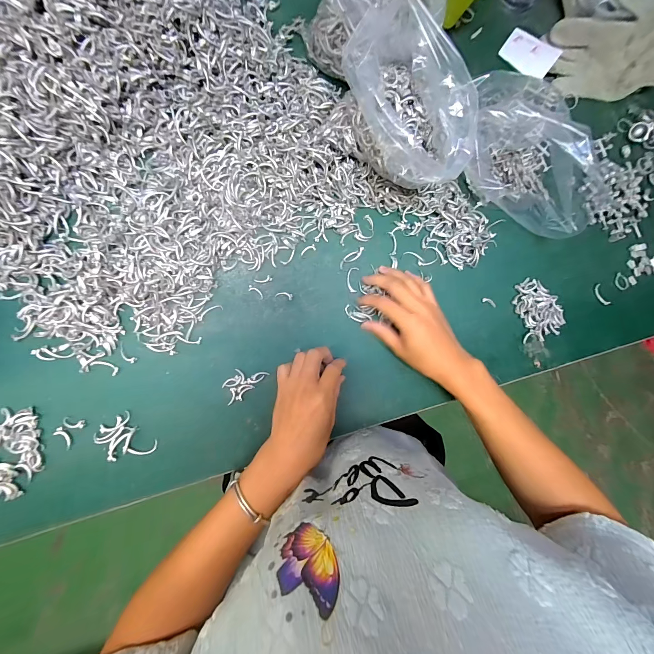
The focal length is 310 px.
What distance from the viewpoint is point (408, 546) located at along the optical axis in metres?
0.19

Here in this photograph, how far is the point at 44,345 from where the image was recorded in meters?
0.33

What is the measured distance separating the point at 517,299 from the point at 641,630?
1.058 ft

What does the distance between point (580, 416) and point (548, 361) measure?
1102mm

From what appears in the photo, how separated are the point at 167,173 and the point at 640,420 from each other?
1.82 meters

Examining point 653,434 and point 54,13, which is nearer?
point 54,13

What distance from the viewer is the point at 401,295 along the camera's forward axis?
0.34 metres

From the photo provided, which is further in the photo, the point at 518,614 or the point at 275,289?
the point at 275,289

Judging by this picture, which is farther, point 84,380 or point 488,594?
point 84,380

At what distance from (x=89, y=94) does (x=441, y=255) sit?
429 mm

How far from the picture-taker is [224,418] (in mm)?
341

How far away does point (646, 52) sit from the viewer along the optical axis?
436 millimetres

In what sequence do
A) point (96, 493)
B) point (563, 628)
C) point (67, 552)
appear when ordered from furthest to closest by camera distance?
1. point (67, 552)
2. point (96, 493)
3. point (563, 628)

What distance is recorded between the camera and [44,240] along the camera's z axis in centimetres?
33.2

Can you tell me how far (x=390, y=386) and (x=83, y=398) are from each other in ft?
1.11

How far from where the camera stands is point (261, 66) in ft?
1.22

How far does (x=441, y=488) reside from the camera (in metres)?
0.23

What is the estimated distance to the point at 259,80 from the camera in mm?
376

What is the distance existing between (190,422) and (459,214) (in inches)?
16.06

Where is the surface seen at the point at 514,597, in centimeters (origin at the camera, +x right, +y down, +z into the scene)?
(10.0, 14.4, 16.3)

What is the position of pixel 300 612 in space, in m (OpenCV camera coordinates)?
(-0.014, 0.153, 0.164)

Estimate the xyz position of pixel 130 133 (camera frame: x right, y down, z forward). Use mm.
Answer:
(-225, -222, 352)

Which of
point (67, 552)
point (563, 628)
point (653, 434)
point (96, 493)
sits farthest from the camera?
point (653, 434)
